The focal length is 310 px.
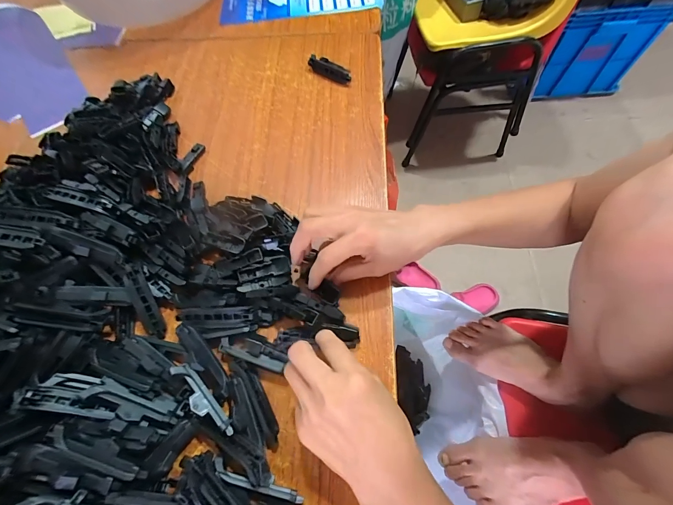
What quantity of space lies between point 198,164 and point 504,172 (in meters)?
1.039

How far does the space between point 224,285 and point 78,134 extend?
0.284 m

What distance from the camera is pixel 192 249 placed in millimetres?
330

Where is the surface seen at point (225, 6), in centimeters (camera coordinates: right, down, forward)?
(-19.8, -44.0, 55.2)

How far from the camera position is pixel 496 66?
83.3 centimetres

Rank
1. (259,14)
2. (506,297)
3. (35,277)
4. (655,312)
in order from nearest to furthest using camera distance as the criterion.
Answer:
(655,312), (35,277), (259,14), (506,297)

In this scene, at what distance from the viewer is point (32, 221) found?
0.290m

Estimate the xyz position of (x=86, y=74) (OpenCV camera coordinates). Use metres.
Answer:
(-0.390, -0.279, 0.484)

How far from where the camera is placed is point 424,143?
1159 mm

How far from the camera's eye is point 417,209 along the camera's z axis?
0.295 meters

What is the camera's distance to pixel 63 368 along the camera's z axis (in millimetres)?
273

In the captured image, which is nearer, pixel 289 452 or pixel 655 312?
pixel 655 312

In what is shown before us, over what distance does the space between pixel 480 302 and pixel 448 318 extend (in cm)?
37.0

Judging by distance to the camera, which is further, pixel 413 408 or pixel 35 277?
pixel 413 408

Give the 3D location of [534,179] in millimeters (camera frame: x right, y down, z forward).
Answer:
(688, -255, 1071)

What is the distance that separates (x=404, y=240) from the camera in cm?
27.8

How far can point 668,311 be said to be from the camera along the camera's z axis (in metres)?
0.195

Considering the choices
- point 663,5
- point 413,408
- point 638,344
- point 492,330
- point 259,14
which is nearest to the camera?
point 638,344

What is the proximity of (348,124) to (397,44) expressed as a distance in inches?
27.63

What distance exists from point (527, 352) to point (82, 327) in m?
0.523

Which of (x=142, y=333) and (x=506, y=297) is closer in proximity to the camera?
(x=142, y=333)

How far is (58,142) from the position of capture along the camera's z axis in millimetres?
374

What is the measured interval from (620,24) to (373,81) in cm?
115.2
